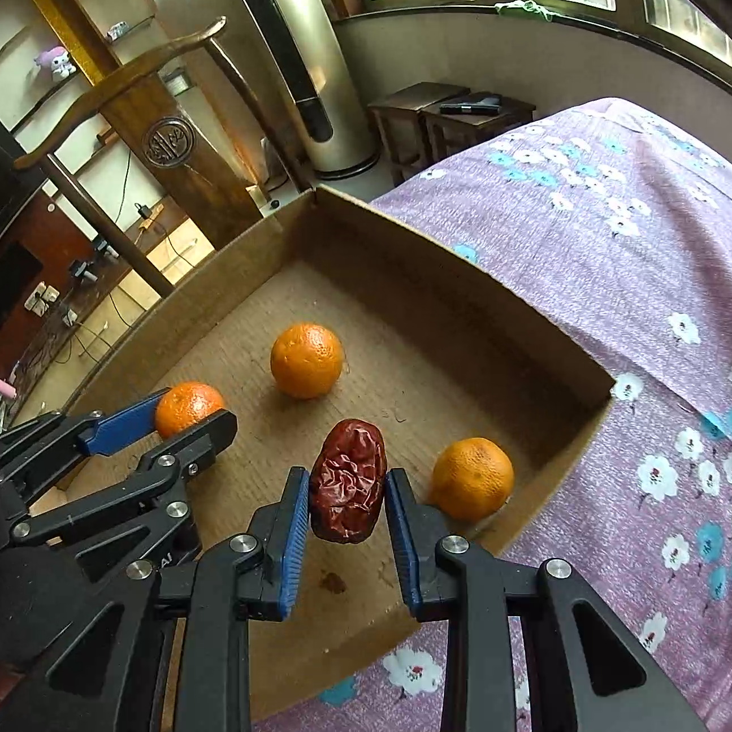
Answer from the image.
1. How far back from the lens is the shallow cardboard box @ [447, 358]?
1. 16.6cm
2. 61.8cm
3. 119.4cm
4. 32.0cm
1
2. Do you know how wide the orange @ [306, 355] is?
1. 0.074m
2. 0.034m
2
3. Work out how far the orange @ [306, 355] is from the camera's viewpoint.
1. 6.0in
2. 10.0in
1
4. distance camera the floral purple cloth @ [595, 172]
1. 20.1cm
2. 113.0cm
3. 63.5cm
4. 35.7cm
1
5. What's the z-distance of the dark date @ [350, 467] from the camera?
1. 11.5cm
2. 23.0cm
1
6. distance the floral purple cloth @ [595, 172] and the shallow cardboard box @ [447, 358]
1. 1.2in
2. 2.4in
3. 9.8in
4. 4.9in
3
